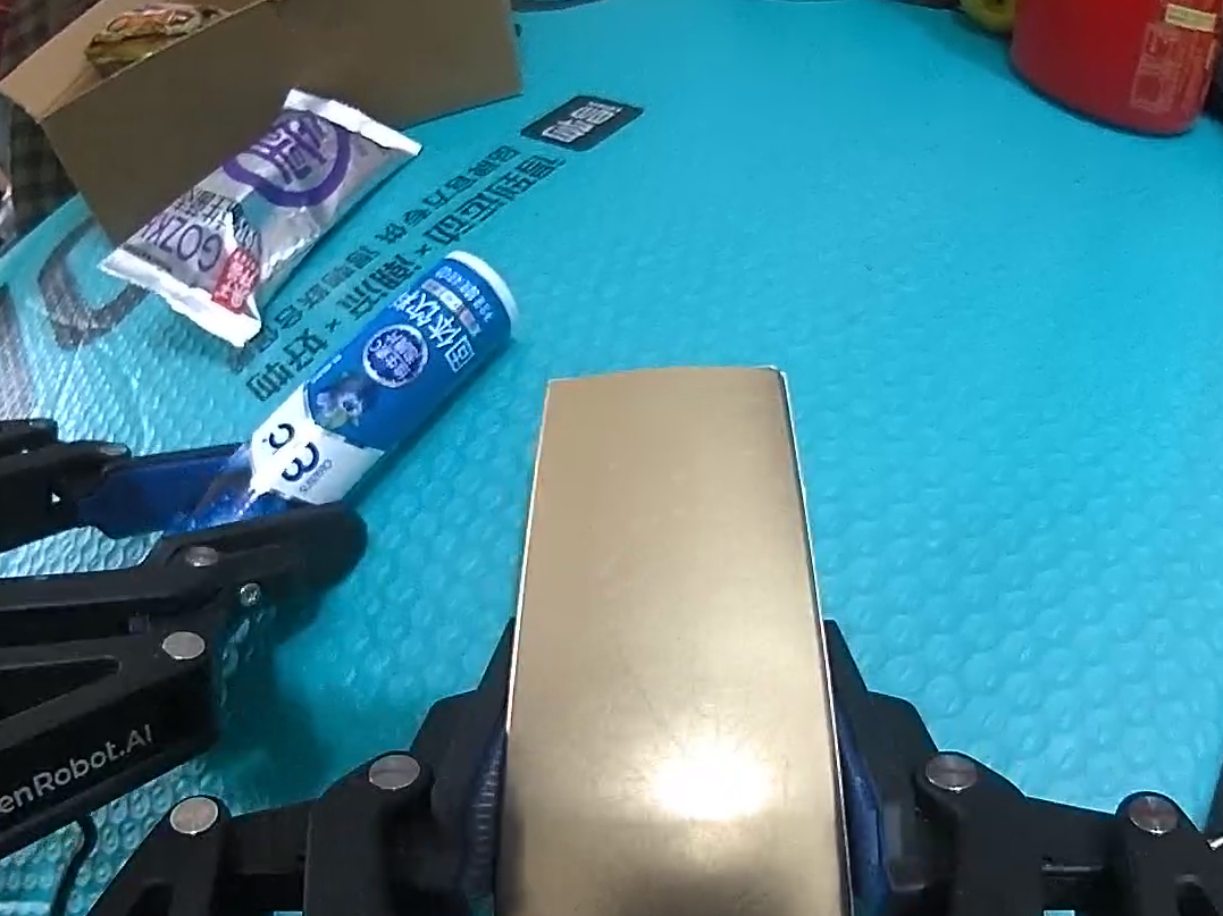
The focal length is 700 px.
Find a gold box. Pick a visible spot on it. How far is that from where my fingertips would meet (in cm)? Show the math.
Where the fingertips would meet: pixel (681, 644), depth ≈ 12.9 cm
Gold box: pixel (676, 652), depth ≈ 9.3 cm
Ahead = object depth - fingertip depth = 9.3 - 12.9 = -3.6 cm
Right of the fingertips ≈ -0.1 cm
Down from the fingertips ≈ -0.9 cm
Distance = √(ahead² + right² + down²) = √((-3.6)² + (-0.1)² + (-0.9)²) = 3.7 cm
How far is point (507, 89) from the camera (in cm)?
27.6
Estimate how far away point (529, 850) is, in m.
0.076
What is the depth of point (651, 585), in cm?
9.9
